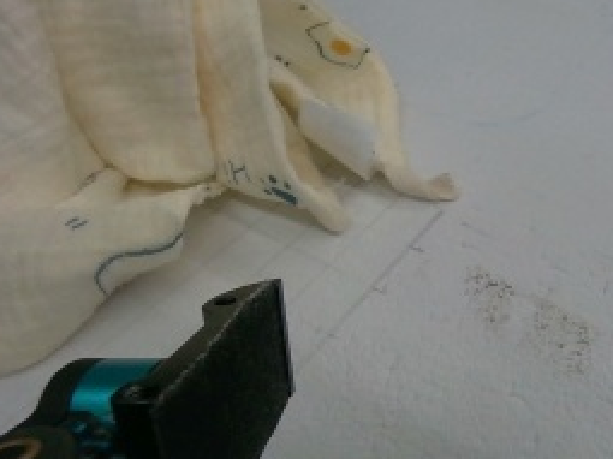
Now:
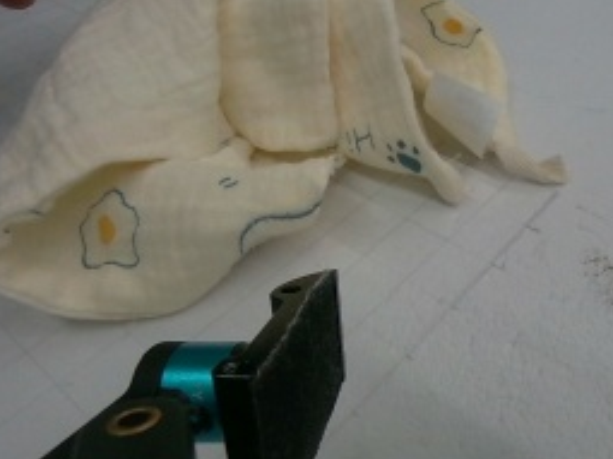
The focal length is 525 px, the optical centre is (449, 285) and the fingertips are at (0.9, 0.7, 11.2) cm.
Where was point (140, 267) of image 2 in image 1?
out of view
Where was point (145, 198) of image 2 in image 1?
out of view
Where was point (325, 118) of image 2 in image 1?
[198, 152]
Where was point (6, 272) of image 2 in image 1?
out of view
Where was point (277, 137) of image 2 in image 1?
[151, 167]
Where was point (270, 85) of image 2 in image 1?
[140, 112]
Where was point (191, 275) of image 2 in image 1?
[44, 324]
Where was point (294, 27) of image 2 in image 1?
[158, 58]
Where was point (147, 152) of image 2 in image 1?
out of view
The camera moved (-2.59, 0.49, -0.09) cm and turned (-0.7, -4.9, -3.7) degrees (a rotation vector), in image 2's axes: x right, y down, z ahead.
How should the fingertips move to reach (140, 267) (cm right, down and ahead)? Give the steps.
Same point in image 1: out of view, so can't triangulate
Depth ≈ 16.4 cm
Right of the camera = (x − centre x) × depth ÷ focal length = (140 − 449) × 16.4 ÷ 525 = -9.7 cm
Down from the camera = (y − centre y) × depth ÷ focal length = (267 − 285) × 16.4 ÷ 525 = -0.6 cm
Offset = (right, down, depth) − fingertips = (-9.7, -0.6, 16.4) − (0.9, 0.7, 11.2) = (-10.6, -1.3, 5.2) cm
Between the fingers? no
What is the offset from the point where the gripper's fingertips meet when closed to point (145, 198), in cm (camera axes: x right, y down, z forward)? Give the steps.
Same point in image 1: out of view, so can't triangulate
Depth ≈ 16.1 cm
Right of the camera = (x − centre x) × depth ÷ focal length = (145 − 449) × 16.1 ÷ 525 = -9.3 cm
Down from the camera = (y − centre y) × depth ÷ focal length = (198 − 285) × 16.1 ÷ 525 = -2.7 cm
Offset = (right, down, depth) − fingertips = (-9.3, -2.7, 16.1) − (0.9, 0.7, 11.2) = (-10.2, -3.4, 4.9) cm
Between the fingers? no
